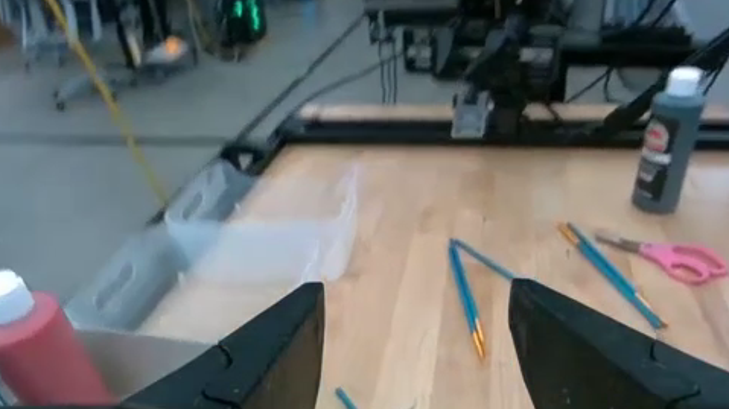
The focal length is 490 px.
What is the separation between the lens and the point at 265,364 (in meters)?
0.068

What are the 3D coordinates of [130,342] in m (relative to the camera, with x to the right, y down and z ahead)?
(-0.184, 0.109, 0.385)

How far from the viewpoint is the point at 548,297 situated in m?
0.093

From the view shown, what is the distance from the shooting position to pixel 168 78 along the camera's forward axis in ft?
14.300

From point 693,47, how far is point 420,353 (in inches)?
31.79

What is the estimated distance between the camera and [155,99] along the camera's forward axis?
3898mm

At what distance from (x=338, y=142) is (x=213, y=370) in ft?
2.538

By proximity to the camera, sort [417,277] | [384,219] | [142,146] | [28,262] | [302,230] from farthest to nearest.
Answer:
[142,146] > [28,262] > [384,219] > [417,277] > [302,230]

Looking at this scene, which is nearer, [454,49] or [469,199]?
[454,49]

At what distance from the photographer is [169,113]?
362.7 centimetres

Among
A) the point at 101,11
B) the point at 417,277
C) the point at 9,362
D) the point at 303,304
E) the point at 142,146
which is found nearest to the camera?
the point at 303,304

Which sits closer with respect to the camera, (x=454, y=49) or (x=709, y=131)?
(x=454, y=49)

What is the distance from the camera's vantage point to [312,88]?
12.248 feet

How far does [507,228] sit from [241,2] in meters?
4.988

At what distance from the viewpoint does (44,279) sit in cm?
204.6

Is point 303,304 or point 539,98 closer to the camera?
point 303,304

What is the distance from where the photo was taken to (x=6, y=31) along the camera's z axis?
18.210ft

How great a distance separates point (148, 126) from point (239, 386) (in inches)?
146.75

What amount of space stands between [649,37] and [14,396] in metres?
1.049

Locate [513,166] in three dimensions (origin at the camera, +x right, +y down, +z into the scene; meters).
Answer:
(0.215, -0.055, 0.709)

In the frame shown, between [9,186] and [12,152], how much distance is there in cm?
55.2

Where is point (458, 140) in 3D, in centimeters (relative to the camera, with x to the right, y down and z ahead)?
(14.8, -10.0, 77.6)

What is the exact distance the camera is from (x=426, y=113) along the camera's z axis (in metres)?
0.888
